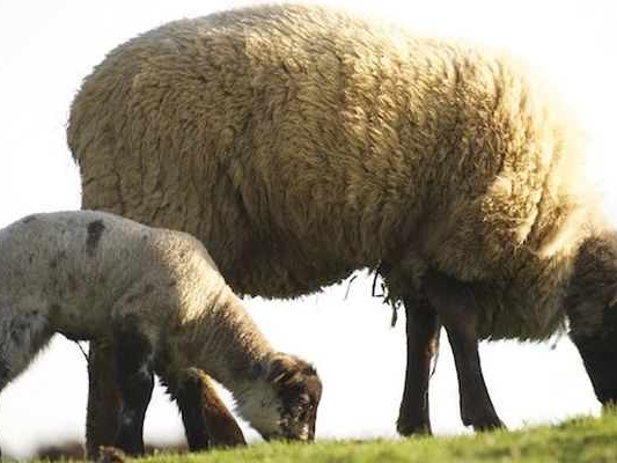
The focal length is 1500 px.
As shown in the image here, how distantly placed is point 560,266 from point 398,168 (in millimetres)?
1871

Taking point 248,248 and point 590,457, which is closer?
point 590,457

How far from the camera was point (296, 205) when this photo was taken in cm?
1324

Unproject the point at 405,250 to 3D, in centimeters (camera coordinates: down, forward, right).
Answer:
(17, 1365, 88)

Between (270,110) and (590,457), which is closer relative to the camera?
(590,457)

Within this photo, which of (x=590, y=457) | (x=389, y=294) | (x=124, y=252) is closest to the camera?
(x=590, y=457)

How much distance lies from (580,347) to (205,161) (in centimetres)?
392

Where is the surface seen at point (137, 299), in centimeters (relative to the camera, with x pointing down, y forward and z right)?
(51, 1130, -129)

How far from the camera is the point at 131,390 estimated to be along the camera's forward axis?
1112 cm

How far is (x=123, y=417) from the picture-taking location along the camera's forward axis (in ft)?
36.5

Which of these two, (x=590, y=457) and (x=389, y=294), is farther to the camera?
(x=389, y=294)

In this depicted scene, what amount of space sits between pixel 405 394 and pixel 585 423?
13.8ft

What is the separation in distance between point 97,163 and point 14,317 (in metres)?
2.47

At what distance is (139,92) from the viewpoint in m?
13.3

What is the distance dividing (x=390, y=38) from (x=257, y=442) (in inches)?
159

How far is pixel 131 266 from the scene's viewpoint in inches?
450

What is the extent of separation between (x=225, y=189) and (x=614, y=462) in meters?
5.41

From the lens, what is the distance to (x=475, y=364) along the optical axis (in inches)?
529

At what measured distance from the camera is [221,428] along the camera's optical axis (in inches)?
509

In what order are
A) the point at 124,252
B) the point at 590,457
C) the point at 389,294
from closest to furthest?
the point at 590,457, the point at 124,252, the point at 389,294

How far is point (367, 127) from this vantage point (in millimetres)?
13222

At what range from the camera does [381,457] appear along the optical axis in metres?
9.22

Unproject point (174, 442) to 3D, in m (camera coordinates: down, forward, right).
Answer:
(1.84, 13.07, -1.17)
